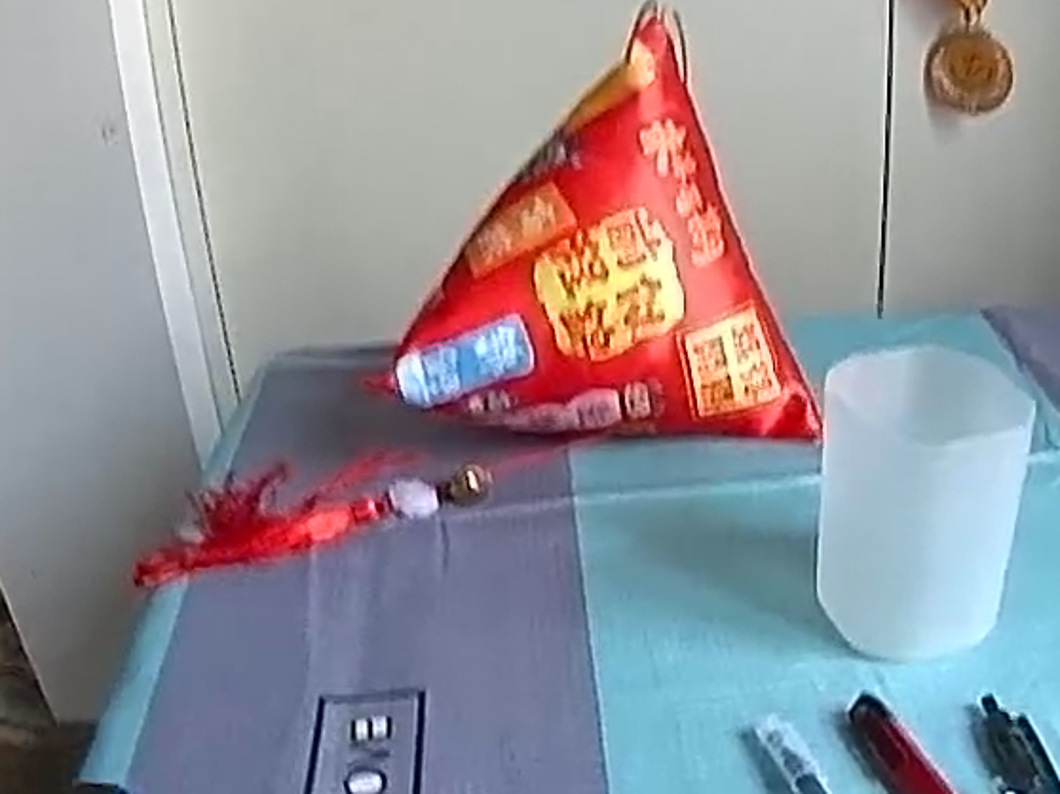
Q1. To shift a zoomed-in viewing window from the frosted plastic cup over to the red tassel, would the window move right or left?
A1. Left

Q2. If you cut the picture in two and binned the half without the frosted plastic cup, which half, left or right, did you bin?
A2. Left

